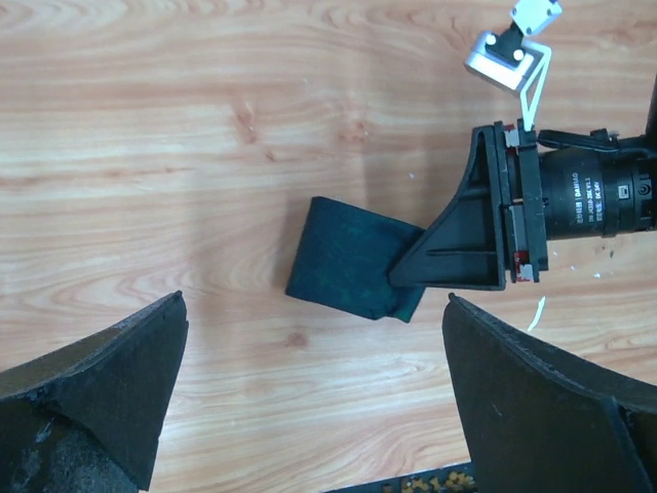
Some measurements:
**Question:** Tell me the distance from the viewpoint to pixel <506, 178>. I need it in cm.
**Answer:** 26.0

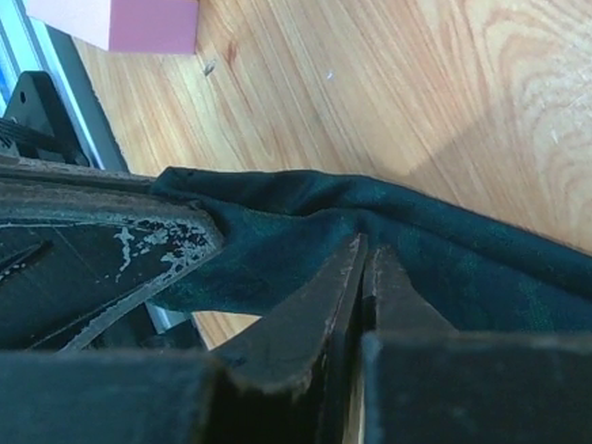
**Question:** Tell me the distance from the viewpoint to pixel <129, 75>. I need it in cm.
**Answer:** 25.1

